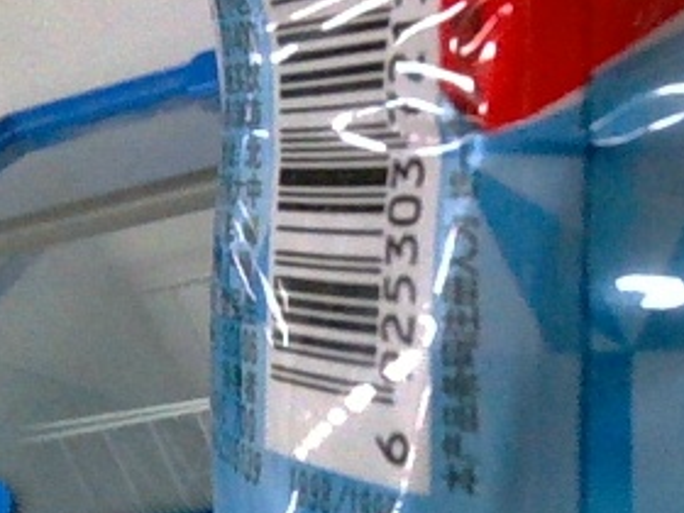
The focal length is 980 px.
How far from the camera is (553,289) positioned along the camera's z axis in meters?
0.059

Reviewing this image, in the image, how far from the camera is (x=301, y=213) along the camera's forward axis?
0.068 metres

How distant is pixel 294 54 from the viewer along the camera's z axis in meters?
0.069

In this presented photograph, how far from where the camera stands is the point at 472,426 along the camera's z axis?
0.061m

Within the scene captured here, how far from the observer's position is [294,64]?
2.73 inches

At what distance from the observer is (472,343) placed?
61 millimetres

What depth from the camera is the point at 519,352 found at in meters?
0.059
